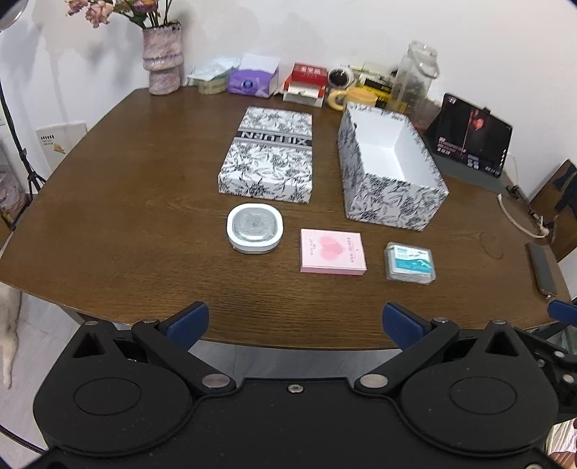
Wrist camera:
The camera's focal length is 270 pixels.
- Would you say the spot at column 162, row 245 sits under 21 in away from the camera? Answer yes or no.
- yes
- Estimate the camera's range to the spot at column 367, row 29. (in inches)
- The camera is 23.7 in from the spot at column 367, row 29.
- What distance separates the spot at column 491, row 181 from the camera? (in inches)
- 25.5 in from the camera.
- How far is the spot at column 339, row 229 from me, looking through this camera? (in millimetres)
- Roughly 432 mm from the viewpoint.
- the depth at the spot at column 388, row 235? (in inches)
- I'd say 17.4 in.
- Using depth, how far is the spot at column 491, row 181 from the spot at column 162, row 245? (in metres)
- Around 0.863 m.
